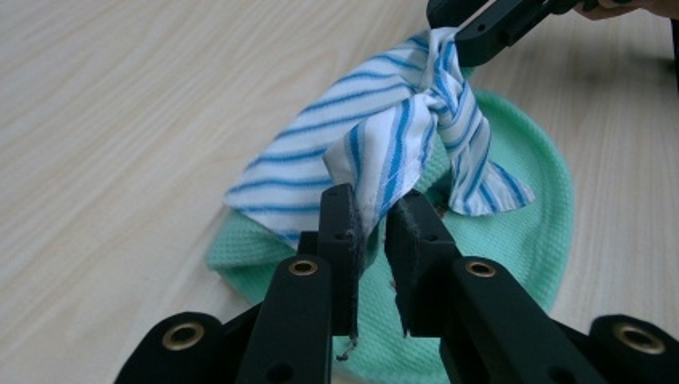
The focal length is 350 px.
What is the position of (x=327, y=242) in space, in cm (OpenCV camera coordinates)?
(-0.3, 1.1, 7.5)

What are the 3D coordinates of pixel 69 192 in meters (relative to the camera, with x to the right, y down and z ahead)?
(-0.136, 0.000, 0.173)

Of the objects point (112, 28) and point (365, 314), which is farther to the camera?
point (112, 28)

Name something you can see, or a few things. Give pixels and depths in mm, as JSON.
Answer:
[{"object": "striped strap", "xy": [401, 136], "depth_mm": 96}]

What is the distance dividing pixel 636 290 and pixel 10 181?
316 millimetres

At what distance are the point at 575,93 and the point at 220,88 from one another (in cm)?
24.4

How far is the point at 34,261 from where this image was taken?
0.154m

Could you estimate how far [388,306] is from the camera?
154 mm

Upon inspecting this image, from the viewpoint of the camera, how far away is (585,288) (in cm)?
16.7

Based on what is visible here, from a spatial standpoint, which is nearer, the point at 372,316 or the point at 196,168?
the point at 372,316

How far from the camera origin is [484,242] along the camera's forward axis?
0.563 ft

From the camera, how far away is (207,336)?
0.056 meters

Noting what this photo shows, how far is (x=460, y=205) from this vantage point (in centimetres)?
16.8

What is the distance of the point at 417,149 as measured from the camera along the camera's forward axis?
97 mm

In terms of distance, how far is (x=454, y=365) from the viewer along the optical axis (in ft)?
0.214

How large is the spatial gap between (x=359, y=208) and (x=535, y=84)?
0.218 m

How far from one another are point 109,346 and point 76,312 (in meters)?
0.022

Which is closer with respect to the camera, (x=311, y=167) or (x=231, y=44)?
(x=311, y=167)
